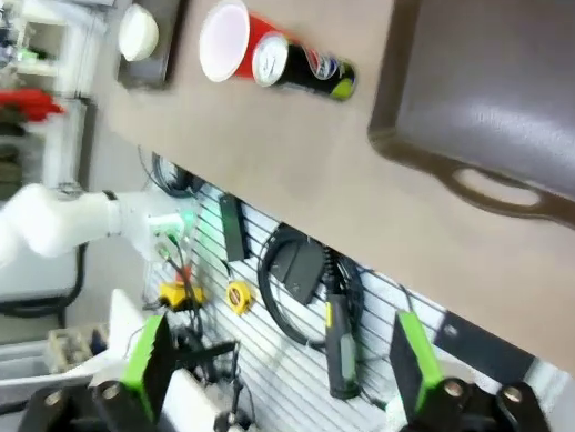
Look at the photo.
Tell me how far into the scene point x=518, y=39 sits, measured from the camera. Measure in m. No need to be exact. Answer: 0.31
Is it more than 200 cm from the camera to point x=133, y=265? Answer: Yes
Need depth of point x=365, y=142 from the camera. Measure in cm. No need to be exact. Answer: 44
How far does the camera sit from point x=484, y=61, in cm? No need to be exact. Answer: 33
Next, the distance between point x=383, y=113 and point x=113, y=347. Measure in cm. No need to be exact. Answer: 116
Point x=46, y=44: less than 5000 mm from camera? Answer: Yes
